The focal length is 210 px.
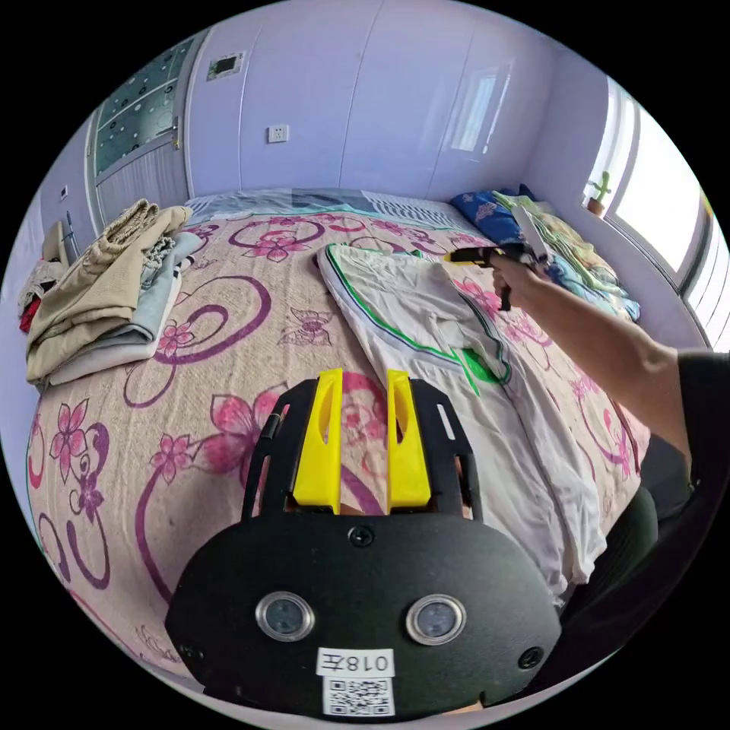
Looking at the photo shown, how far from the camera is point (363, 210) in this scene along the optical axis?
0.867 metres

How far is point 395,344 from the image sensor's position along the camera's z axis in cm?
33.4

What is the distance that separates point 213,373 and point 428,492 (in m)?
0.328

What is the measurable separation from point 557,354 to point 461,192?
5.238ft

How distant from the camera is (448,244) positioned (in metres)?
0.738

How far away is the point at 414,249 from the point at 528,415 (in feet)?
1.924

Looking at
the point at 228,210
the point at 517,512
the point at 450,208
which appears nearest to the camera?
the point at 517,512

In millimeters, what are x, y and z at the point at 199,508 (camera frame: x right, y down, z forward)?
(-190, 152, 163)

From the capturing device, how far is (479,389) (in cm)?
32.4

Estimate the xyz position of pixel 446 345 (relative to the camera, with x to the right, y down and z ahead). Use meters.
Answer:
(0.133, -0.046, 0.350)

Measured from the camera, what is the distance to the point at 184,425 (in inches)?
8.45

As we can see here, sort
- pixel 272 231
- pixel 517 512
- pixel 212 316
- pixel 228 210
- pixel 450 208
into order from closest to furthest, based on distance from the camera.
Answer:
pixel 517 512 → pixel 212 316 → pixel 272 231 → pixel 228 210 → pixel 450 208

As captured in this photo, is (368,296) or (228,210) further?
(228,210)

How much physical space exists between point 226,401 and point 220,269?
368 millimetres

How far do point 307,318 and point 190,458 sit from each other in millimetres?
291

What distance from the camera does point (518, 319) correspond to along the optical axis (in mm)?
501

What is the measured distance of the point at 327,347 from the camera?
13.36 inches

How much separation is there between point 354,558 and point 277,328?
1.178 feet

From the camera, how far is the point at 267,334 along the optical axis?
0.330m

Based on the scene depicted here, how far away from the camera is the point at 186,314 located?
1.070ft

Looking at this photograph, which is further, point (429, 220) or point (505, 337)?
point (429, 220)

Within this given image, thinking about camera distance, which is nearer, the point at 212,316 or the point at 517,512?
the point at 517,512

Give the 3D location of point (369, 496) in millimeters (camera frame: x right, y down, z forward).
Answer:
(0, 140, 218)
